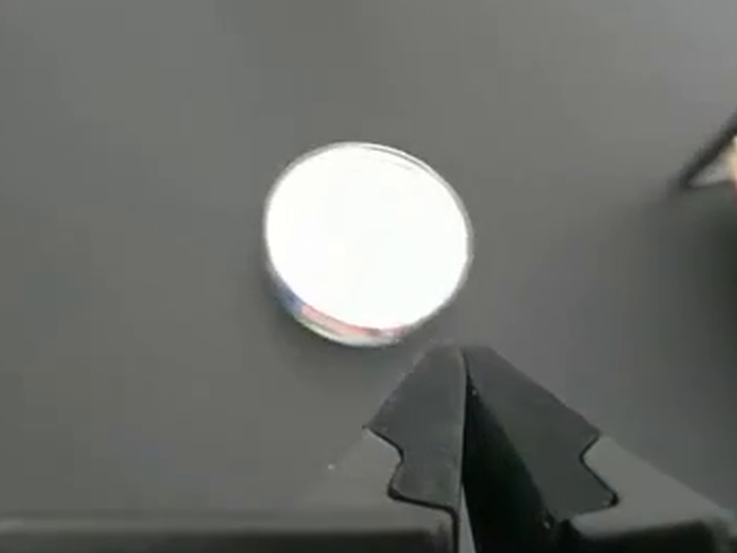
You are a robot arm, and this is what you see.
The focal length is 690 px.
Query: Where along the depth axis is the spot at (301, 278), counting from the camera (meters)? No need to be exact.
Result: 0.28 m
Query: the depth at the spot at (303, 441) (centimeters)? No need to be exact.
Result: 29 cm
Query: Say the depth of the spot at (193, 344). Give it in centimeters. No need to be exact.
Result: 29 cm
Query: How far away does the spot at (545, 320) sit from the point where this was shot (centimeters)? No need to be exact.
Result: 33 cm
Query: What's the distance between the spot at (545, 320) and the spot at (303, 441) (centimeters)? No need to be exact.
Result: 13 cm
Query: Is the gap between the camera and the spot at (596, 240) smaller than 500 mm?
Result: Yes
